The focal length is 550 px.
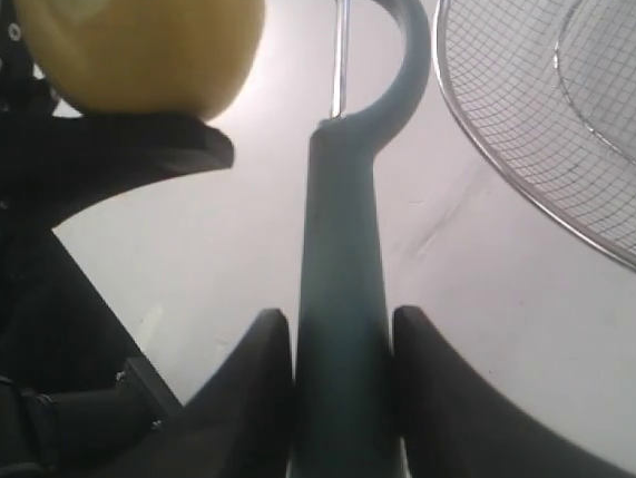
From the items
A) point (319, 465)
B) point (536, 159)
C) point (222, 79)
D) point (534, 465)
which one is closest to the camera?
point (534, 465)

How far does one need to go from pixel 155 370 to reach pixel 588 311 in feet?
1.243

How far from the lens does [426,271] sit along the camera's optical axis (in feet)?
1.186

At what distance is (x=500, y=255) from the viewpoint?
333 mm

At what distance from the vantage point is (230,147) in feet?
0.435

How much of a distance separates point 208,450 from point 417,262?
30.8 centimetres

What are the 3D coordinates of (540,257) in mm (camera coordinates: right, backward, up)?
(129, -318, -11)

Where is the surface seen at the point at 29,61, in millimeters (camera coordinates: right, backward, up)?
(-86, -165, 53)

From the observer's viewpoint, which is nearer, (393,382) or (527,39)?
(393,382)

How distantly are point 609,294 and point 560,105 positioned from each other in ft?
0.372

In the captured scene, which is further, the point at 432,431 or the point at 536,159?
the point at 536,159

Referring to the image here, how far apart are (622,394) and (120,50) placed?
11.41 inches

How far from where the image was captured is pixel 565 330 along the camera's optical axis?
306 mm

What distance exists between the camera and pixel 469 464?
6.4 centimetres

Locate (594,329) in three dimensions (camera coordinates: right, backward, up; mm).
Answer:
(148, -297, -48)

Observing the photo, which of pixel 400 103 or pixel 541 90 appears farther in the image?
pixel 541 90

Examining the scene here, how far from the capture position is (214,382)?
0.086 m

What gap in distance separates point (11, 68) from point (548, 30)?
0.978 feet

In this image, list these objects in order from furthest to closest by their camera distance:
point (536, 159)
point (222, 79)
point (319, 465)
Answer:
point (536, 159)
point (222, 79)
point (319, 465)

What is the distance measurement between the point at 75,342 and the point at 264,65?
36.9 centimetres

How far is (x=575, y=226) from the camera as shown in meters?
0.239

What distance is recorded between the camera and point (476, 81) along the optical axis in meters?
0.345

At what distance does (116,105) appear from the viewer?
0.119 m
